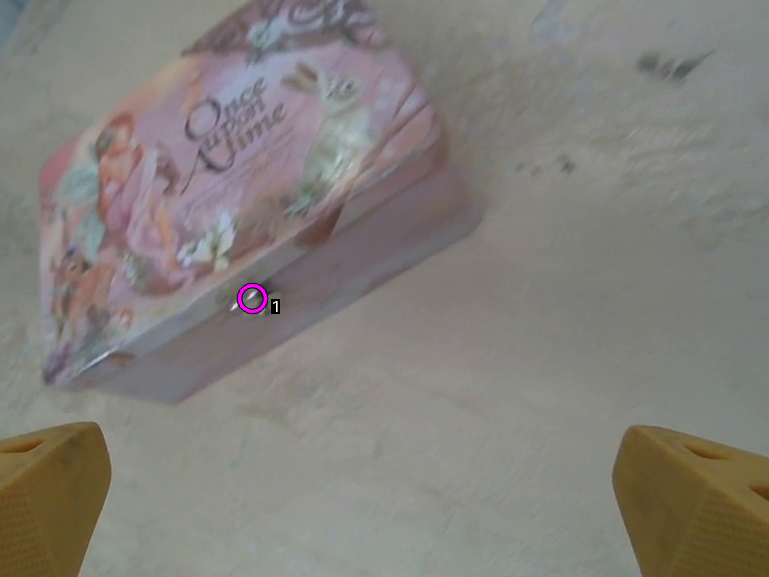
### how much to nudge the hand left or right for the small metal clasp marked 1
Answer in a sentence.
The off-center distance of the small metal clasp marked 1 from the gripper centerline is 54mm to the left.

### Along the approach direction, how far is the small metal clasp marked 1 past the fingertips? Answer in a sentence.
Ignoring sideways offset, the small metal clasp marked 1 is ahead of the fingertips along the approach axis by 148mm.

